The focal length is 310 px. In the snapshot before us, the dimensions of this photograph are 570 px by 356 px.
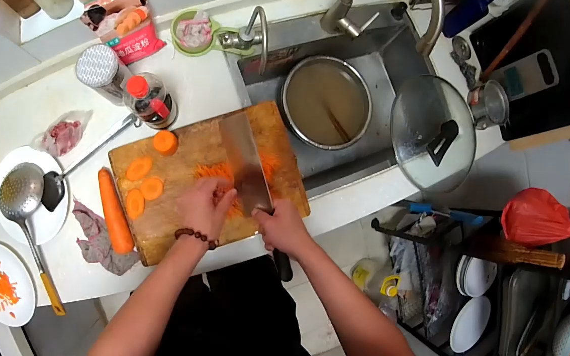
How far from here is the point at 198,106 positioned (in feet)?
2.17

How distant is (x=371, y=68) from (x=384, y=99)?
129 mm

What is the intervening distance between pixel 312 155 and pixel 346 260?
880 millimetres

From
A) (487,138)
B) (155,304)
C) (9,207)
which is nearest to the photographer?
(155,304)

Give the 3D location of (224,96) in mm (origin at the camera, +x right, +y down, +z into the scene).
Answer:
(-135, -186, 676)

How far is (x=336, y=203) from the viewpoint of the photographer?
74.0 centimetres

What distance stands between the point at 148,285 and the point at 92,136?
16.41 inches

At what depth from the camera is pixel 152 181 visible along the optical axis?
23.92 inches

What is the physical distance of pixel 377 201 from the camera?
75.9 centimetres

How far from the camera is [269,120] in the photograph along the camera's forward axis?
674 millimetres

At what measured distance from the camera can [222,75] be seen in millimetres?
677

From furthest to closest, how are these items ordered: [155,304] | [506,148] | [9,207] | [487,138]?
1. [506,148]
2. [487,138]
3. [9,207]
4. [155,304]

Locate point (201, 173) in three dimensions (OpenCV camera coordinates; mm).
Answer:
(-174, -8, 630)

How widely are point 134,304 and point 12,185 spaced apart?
0.48 meters

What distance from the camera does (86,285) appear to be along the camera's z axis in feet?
1.98

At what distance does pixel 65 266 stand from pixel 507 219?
1.21 metres

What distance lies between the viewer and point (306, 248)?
470 mm

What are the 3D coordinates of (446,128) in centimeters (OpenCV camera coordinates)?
(43.7, -11.7, 73.8)

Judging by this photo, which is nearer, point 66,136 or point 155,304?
point 155,304

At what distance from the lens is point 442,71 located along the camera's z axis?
2.691ft

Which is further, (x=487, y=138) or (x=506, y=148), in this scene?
(x=506, y=148)

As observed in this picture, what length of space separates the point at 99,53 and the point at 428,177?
813 mm
